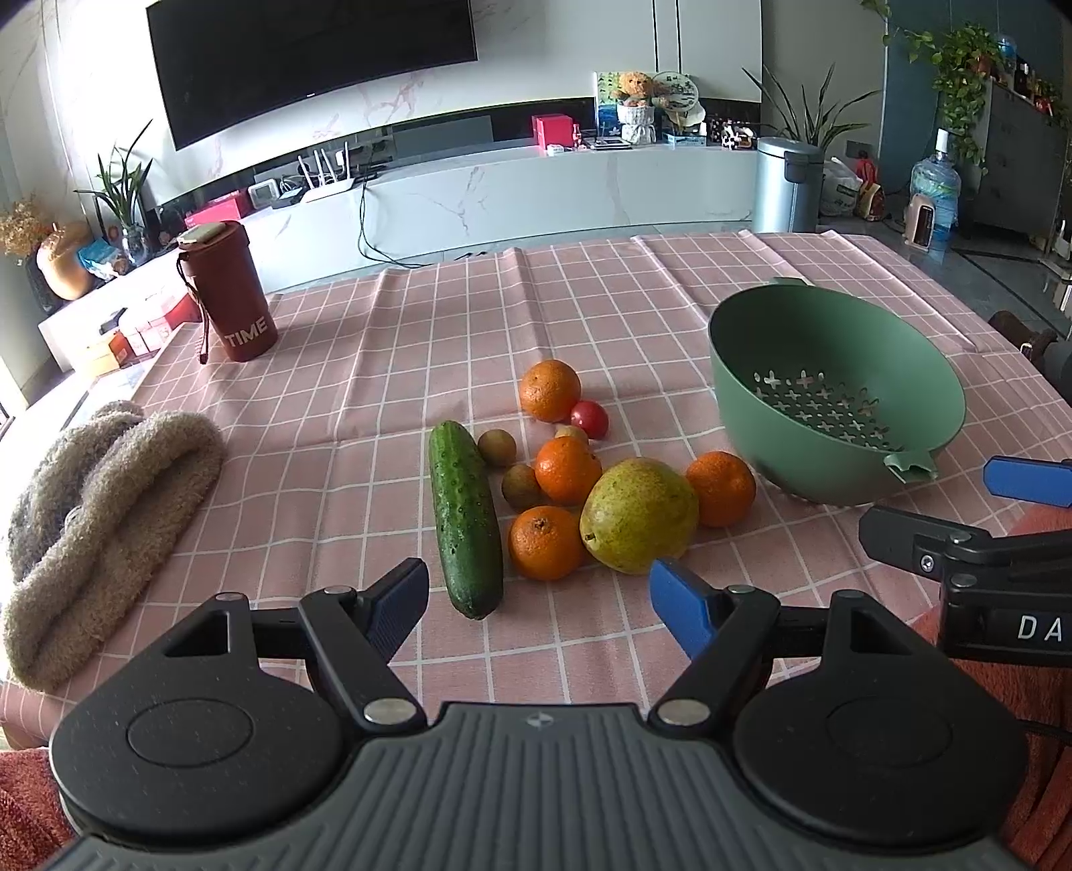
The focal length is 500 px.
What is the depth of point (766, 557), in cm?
27.6
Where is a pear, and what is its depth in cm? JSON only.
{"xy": [639, 514], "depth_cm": 24.2}
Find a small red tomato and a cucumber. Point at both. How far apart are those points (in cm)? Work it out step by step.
Small red tomato: at (589, 419), depth ≈ 34.9 cm
Cucumber: at (463, 514), depth ≈ 27.9 cm
Gap across the image ≈ 9.7 cm
Depth gap = 34.9 − 27.9 = 7.0 cm
Straight-line distance = √(gap across the image² + depth gap²) = √(9.7² + 7.0²) = 12.0 cm
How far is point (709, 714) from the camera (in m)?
0.059
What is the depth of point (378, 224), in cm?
158.0
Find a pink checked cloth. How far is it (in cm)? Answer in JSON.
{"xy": [402, 376], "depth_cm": 44.3}
